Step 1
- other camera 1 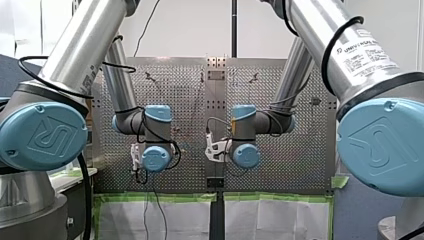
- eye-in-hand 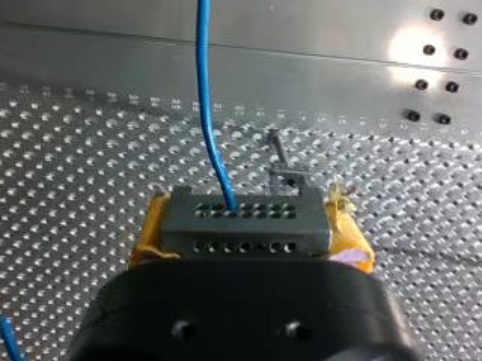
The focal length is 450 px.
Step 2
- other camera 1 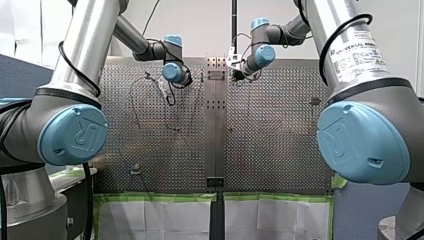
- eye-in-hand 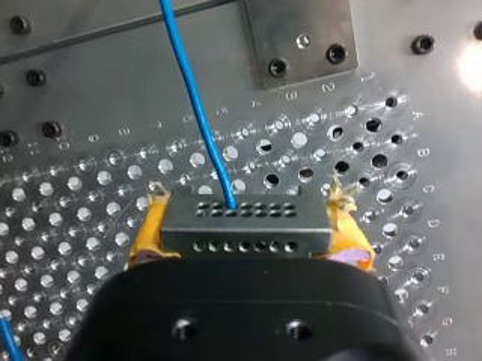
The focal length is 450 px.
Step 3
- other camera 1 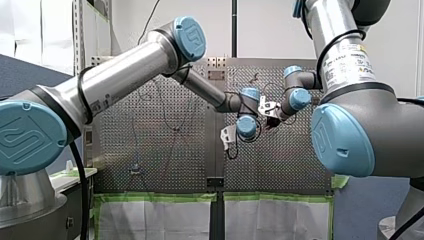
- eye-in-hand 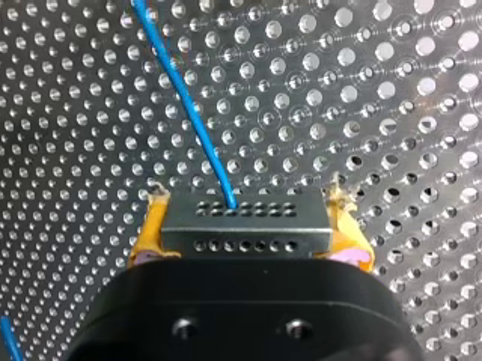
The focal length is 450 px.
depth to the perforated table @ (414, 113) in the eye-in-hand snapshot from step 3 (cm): 24
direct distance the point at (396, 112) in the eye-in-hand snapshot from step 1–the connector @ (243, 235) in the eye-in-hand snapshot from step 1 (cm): 36
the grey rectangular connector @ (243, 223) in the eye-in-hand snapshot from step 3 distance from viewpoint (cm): 12
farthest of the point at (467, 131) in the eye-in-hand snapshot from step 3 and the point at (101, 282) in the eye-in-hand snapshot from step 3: point at (101, 282) in the eye-in-hand snapshot from step 3
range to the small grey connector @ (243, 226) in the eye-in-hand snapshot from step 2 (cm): 11
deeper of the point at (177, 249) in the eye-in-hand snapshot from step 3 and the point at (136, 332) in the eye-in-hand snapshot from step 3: point at (177, 249) in the eye-in-hand snapshot from step 3
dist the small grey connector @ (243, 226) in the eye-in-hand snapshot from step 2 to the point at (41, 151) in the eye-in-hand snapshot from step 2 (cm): 21
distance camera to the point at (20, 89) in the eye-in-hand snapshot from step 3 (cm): 36
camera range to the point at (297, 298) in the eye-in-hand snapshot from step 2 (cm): 8
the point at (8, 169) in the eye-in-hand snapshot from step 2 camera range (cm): 29
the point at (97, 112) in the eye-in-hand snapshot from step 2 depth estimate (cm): 27
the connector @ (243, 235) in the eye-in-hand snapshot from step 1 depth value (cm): 11
